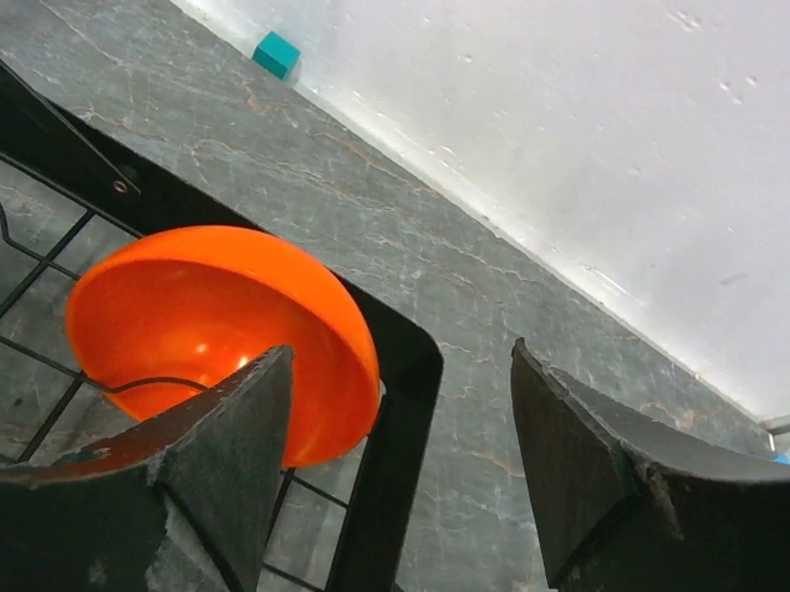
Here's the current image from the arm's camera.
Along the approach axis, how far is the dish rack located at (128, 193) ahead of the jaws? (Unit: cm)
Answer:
8.9 cm from the fingertips.
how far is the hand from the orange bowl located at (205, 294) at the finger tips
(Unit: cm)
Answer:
Looks like 8.4 cm.
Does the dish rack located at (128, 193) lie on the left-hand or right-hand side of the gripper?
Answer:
I'm going with left.
